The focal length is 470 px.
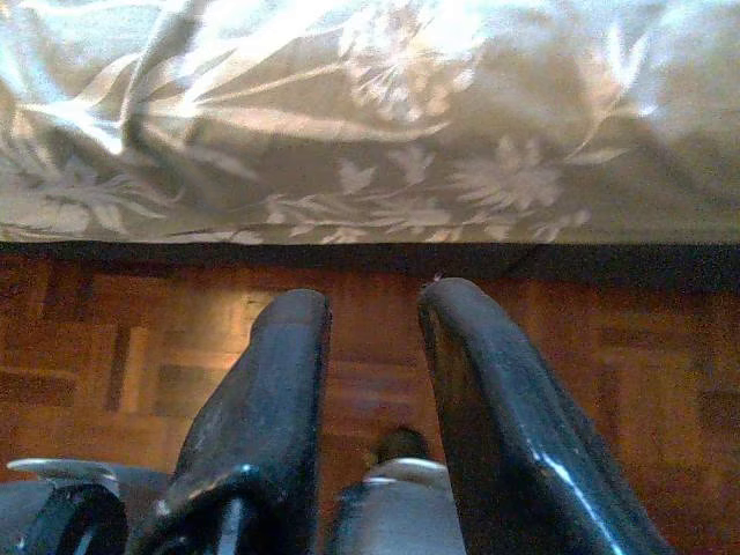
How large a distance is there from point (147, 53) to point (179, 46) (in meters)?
0.022

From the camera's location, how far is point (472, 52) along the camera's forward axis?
0.277 meters

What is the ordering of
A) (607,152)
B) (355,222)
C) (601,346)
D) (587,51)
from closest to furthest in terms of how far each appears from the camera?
(587,51), (607,152), (355,222), (601,346)

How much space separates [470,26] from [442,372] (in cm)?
24.9

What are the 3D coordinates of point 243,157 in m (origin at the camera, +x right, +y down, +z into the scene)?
(-0.095, -0.088, 0.355)

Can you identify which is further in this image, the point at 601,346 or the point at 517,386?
the point at 601,346

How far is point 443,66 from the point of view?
0.283 metres

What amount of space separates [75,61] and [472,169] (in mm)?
279

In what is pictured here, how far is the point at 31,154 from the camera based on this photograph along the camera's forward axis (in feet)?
1.203

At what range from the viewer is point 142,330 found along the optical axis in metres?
0.715

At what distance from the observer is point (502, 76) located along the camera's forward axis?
28.4 centimetres

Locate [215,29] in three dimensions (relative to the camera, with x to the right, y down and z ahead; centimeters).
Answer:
(-9.4, -15.1, 28.5)

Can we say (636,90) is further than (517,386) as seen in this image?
Yes

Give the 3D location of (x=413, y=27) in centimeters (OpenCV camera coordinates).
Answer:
(2.7, -14.6, 27.4)

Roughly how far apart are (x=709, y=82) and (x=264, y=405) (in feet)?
1.113

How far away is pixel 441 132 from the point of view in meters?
0.319

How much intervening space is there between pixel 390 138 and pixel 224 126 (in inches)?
4.60

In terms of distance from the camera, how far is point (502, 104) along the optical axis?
0.299 metres

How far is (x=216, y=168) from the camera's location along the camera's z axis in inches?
14.50

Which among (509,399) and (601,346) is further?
(601,346)

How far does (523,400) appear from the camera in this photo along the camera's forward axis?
61 mm

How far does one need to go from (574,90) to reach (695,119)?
0.088m

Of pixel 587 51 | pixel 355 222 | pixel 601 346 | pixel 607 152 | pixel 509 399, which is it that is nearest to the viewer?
pixel 509 399
